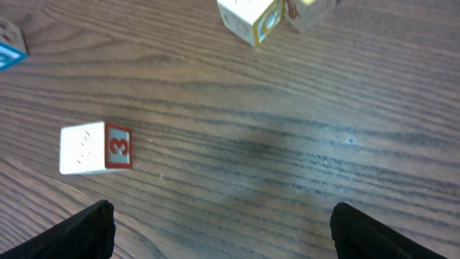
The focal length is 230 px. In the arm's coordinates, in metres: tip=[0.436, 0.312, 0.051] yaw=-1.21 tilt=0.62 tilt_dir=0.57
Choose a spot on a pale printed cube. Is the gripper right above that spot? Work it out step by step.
Pale printed cube: pixel (13, 52)
Where the gripper would land: (241, 198)
Error right in the image ~ -0.189 m
Error up in the image ~ 0.112 m
Image right, in the arm's axes = (cos(yaw), sin(yaw)) = (cos(-1.21), sin(-1.21)) = (0.353, -0.936)
Image up, in the arm's axes = (-sin(yaw), cos(yaw)) = (0.936, 0.353)
Move = error right * image right + error up * image up = -0.189 * (0.353, -0.936) + 0.112 * (0.936, 0.353) = (0.038, 0.216) m
New position = tip + move = (0.436, 0.312) + (0.038, 0.216) = (0.474, 0.528) m
Distance to move = sqrt(0.038**2 + 0.216**2) = 0.219 m
Lined up (within 0.02 m)? 0.219 >= 0.02, so no
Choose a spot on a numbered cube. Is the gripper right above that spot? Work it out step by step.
Numbered cube: pixel (96, 153)
Where the gripper would land: (241, 198)
Error right in the image ~ -0.084 m
Error up in the image ~ 0.026 m
Image right, in the arm's axes = (cos(yaw), sin(yaw)) = (cos(-1.21), sin(-1.21)) = (0.353, -0.936)
Image up, in the arm's axes = (-sin(yaw), cos(yaw)) = (0.936, 0.353)
Move = error right * image right + error up * image up = -0.084 * (0.353, -0.936) + 0.026 * (0.936, 0.353) = (-0.005, 0.088) m
New position = tip + move = (0.436, 0.312) + (-0.005, 0.088) = (0.431, 0.400) m
Distance to move = sqrt((-0.005)**2 + 0.088**2) = 0.088 m
Lined up (within 0.02 m)? 0.088 >= 0.02, so no
